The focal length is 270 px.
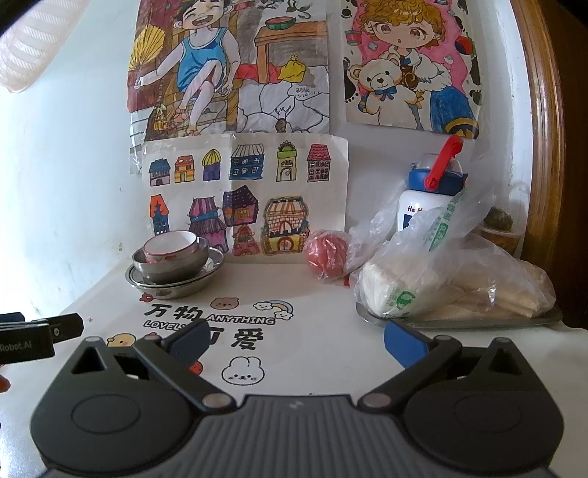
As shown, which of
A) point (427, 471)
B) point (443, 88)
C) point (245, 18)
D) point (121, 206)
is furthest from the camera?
point (121, 206)

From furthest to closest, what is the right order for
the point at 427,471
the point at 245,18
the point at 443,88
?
the point at 443,88 → the point at 245,18 → the point at 427,471

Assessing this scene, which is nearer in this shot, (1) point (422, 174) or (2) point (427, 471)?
(2) point (427, 471)

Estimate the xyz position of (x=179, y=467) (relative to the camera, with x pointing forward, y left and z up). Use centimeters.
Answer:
(3.3, 2.0, -3.7)

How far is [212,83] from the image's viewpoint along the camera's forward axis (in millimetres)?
376

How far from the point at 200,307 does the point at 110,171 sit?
0.35 meters

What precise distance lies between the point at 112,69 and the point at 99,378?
57.8 cm

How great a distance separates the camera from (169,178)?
17.92 inches

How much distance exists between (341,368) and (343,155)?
316 mm

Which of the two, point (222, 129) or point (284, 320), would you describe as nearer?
point (284, 320)

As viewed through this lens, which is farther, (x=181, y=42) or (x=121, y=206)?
(x=121, y=206)

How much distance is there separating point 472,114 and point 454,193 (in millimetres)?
176

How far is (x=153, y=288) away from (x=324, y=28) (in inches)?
19.06

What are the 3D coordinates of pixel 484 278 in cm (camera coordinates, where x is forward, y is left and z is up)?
(29.6, -24.1, -3.4)

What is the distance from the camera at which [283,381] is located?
275mm

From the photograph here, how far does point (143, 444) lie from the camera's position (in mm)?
36

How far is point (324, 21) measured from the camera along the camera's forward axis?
0.32 metres

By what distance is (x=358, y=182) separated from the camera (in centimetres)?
44.4

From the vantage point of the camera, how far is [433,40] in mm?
314

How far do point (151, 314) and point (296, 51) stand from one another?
1.522 feet

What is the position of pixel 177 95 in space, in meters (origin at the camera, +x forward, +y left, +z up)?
(0.384, 0.206, 0.269)

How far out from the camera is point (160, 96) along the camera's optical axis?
38.3 centimetres

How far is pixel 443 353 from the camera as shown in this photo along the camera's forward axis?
0.07 meters
